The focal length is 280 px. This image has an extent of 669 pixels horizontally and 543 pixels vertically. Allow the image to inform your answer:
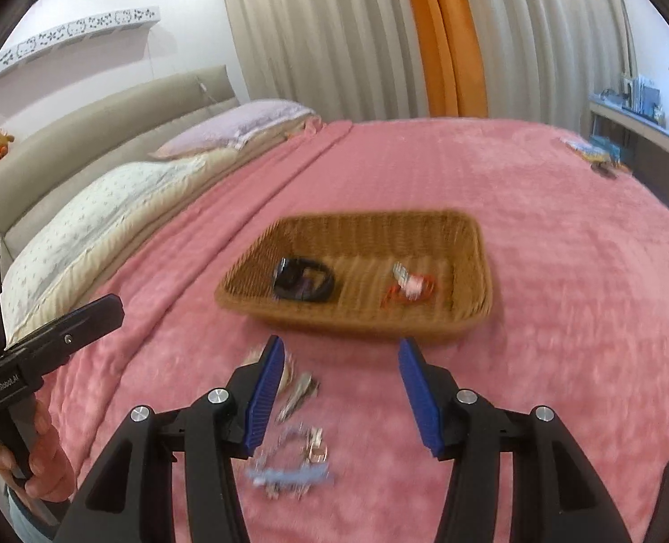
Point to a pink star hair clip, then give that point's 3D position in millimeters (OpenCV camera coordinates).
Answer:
(409, 285), at (80, 14, 286)

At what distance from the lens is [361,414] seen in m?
0.213

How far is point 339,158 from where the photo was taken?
0.811 meters

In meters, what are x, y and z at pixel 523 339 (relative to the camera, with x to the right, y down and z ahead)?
(0.186, 0.066, 0.221)

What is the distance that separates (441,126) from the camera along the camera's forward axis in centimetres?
97.6

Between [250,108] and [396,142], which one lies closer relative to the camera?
[396,142]

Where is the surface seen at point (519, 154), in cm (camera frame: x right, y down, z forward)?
(52.1, -33.7, 60.8)

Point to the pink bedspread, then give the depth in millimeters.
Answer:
[568, 255], 283 millimeters

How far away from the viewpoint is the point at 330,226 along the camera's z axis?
0.387 m

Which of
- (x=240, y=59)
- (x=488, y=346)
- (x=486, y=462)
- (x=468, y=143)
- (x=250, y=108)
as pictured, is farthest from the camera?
(x=240, y=59)

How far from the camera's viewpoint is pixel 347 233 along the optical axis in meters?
0.381

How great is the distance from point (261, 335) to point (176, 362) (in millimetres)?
125

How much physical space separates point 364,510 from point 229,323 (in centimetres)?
27.3

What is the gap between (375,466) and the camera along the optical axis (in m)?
0.173

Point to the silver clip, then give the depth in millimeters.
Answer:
(299, 396), 235 millimeters

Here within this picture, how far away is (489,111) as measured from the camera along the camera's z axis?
144.8cm

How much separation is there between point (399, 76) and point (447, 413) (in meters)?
1.992

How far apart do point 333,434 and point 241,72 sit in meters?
2.478

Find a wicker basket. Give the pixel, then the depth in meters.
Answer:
(474,255), 0.252 meters

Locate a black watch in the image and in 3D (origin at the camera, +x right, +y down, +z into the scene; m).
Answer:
(305,275), at (-0.035, 0.005, 0.333)

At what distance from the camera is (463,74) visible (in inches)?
52.43

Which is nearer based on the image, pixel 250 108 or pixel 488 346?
pixel 488 346
